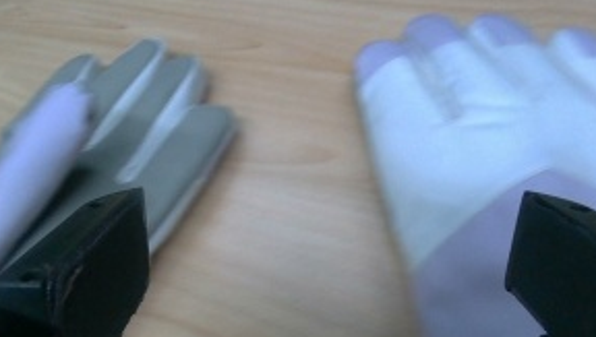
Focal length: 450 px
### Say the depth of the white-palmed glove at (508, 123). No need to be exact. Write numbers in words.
Sixteen centimetres.

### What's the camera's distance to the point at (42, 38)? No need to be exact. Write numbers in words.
Thirty-one centimetres.

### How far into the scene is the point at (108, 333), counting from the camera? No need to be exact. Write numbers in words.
Eight centimetres.

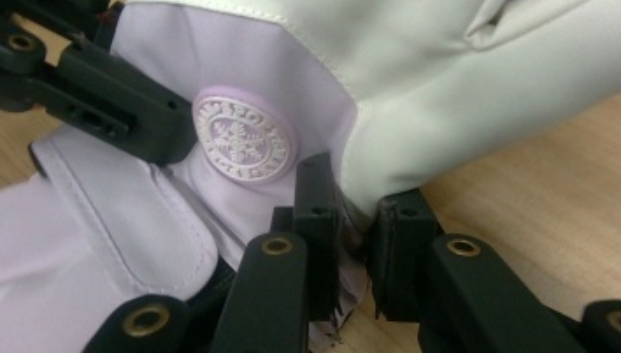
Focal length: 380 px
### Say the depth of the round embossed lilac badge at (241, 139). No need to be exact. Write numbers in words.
Nine centimetres.

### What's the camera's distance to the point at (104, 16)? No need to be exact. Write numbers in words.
Twelve centimetres.

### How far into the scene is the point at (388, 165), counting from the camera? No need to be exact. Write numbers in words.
Nine centimetres.

